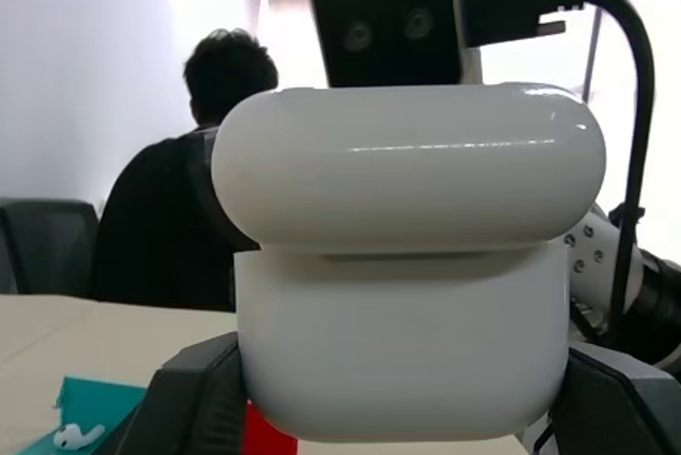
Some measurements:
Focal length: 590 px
**check: width of the white case < 20 millimetres? Write 1 for yes and 0 for no.**
0

**Checking: how far is the white case from my camera right now, in millimetres?**
84 millimetres.

